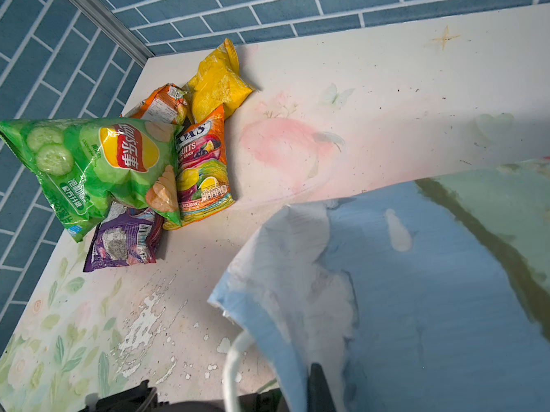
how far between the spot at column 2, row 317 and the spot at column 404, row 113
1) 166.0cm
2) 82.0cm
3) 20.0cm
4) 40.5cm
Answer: 2
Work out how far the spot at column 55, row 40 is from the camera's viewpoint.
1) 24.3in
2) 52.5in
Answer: 1
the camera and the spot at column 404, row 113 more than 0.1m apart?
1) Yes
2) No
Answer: 1
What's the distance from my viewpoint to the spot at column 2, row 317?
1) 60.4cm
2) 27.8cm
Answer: 1
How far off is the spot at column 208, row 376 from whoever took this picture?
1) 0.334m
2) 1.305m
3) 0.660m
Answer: 1
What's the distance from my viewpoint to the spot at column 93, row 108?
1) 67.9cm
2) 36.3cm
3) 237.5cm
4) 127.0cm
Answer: 1
